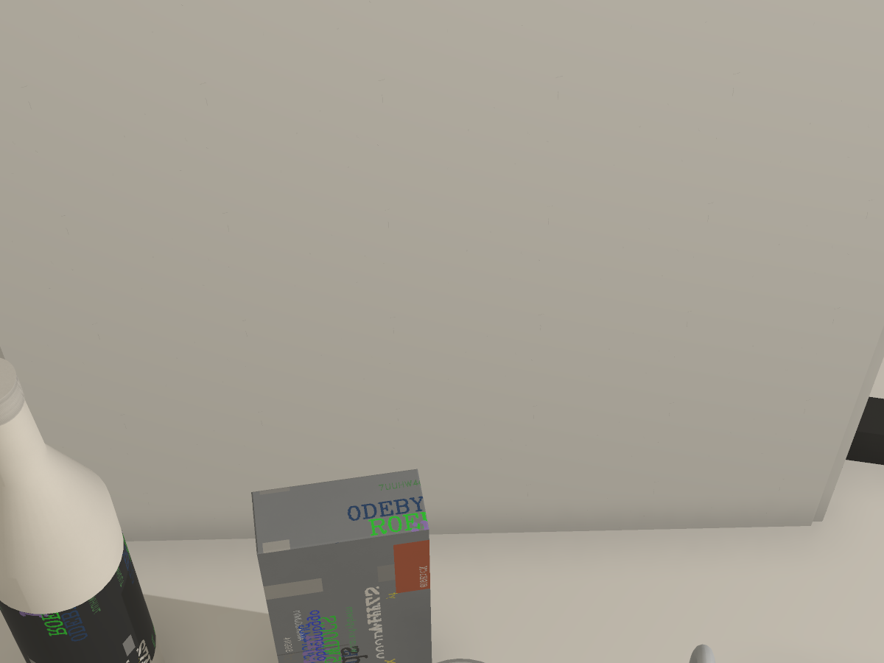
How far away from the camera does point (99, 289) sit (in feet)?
2.43

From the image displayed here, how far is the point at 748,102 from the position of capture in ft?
2.15

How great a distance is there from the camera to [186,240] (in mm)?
715

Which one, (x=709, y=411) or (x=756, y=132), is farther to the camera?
(x=709, y=411)

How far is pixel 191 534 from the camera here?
92.7 centimetres

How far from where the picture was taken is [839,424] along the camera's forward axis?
850 millimetres

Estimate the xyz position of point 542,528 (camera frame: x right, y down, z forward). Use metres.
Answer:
(0.069, 0.135, 0.931)

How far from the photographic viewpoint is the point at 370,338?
77.8cm

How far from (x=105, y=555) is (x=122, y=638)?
78 mm

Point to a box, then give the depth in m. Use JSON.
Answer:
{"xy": [347, 569], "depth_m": 0.730}

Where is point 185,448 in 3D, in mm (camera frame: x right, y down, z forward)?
(-162, 74, 853)

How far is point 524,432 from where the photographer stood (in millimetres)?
848

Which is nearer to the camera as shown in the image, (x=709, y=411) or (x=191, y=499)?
(x=709, y=411)

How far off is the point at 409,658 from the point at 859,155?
390 millimetres

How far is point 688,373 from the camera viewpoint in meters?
0.81

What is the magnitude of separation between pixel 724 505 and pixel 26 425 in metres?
0.48

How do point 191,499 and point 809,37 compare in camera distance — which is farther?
point 191,499

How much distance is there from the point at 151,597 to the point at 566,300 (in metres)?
0.36
